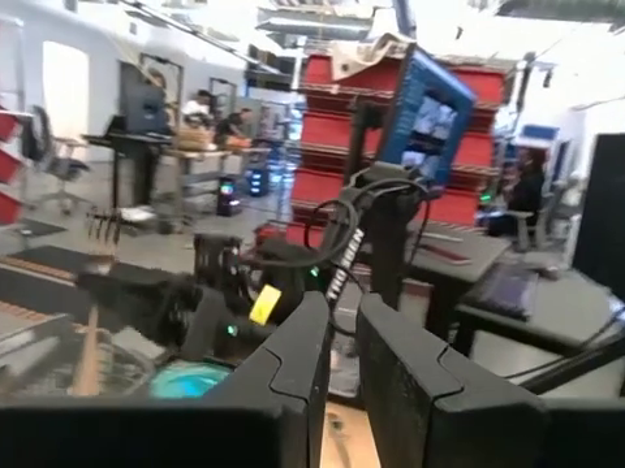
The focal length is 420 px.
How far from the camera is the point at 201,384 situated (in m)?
0.69

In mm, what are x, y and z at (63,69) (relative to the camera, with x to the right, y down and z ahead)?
(-2485, -1641, 4169)

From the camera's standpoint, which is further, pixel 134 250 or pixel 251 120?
pixel 251 120

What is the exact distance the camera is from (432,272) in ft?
3.54

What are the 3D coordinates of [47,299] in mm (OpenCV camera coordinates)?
(-1604, 399, 2523)

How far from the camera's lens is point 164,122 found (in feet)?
13.36

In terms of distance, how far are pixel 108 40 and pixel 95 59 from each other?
26.6cm

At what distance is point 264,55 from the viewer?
519.2 cm

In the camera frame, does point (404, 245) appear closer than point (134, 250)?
Yes

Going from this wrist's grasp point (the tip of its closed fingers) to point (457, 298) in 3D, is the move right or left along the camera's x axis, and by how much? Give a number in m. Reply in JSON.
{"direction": "right", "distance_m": 0.357}

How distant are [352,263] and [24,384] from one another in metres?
0.37

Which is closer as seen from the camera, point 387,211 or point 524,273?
point 387,211

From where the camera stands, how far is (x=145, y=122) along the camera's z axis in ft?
12.59

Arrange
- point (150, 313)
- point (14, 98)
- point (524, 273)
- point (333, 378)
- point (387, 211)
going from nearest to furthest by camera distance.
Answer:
1. point (150, 313)
2. point (387, 211)
3. point (333, 378)
4. point (524, 273)
5. point (14, 98)

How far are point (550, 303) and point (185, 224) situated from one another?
386.8cm

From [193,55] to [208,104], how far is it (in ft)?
2.12

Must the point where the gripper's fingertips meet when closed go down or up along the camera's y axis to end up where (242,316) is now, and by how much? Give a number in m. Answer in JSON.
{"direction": "down", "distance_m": 0.058}

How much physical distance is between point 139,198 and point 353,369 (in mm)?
3952

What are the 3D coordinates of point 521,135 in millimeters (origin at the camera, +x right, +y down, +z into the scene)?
(2363, -1111, 4765)

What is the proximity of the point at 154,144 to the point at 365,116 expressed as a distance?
321.2cm

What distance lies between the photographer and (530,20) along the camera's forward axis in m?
4.16

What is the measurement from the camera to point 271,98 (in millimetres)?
5316

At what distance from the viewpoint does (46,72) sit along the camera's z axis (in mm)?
4088

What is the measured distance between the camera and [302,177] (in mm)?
2586

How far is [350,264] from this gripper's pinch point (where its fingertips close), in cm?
39.3

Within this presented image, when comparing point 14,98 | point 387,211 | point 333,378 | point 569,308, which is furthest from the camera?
point 14,98

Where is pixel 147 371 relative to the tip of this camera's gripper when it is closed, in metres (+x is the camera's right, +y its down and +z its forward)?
(-0.208, 0.145, 0.394)
